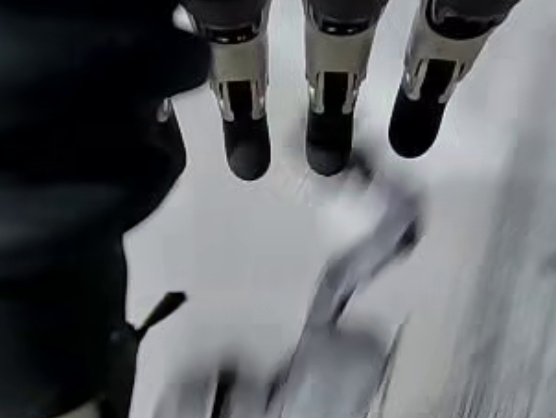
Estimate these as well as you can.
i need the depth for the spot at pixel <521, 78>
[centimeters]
57.7

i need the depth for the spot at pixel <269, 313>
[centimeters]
36.2

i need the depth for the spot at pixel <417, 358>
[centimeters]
55.5

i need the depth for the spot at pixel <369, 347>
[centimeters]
47.6

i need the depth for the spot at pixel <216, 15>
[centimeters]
12.0

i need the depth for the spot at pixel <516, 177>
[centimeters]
57.3

